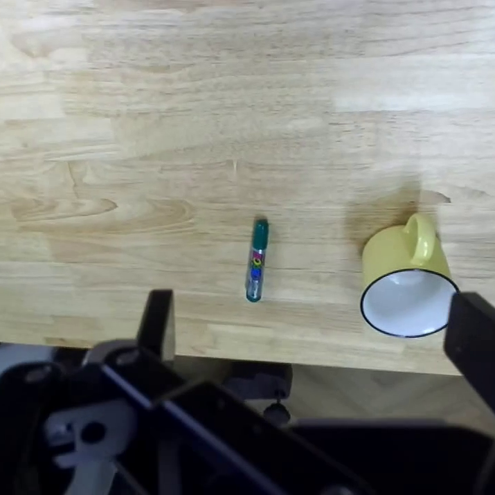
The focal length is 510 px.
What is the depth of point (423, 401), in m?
1.75
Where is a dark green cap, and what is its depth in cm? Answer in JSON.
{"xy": [259, 230], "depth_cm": 57.9}
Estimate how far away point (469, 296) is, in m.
0.15
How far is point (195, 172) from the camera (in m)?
0.56
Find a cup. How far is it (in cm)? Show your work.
Pixel: (410, 288)
Opposite edges: (383, 230), (423, 335)
Size in pixels = √((423 - 383)² + (335 - 230)²) = 112 px
True size ≈ 11.9 cm
Depth = focal length · true size / size in pixels = 510 · 11.9 / 112 = 54.2 cm
